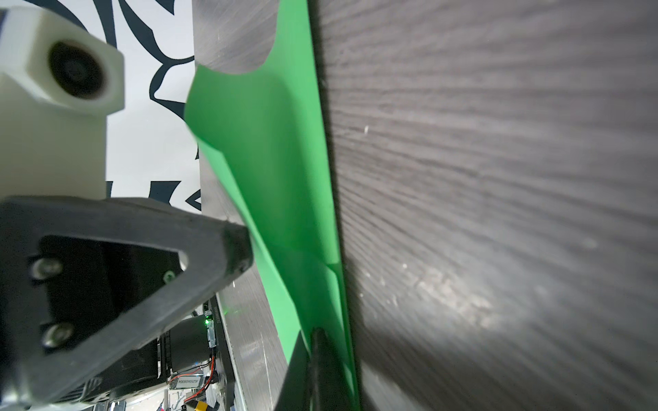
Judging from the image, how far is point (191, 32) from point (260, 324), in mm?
About 542 millimetres.
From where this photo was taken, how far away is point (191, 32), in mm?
About 460 millimetres.
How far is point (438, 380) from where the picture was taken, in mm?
About 54 millimetres.
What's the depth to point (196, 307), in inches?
About 3.3 inches.
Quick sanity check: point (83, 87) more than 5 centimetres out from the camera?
Yes.
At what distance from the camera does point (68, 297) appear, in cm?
About 8.2 centimetres.
